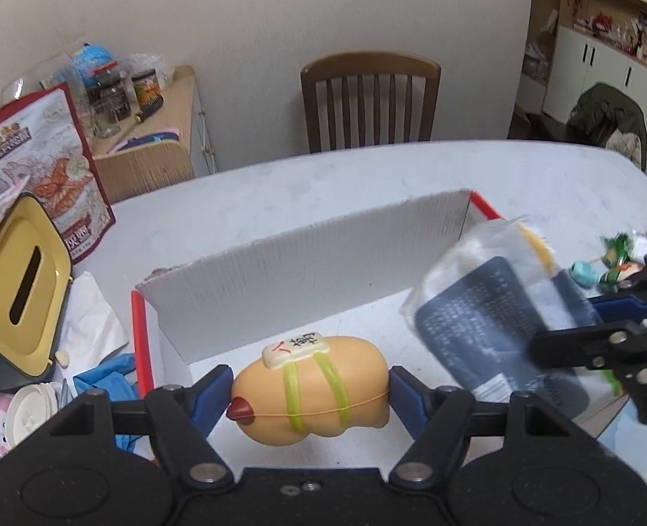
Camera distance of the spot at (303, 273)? 0.272 m
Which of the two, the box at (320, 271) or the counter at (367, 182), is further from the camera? The counter
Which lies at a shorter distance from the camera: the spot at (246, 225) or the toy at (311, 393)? The toy at (311, 393)
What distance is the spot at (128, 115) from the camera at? 0.673 m
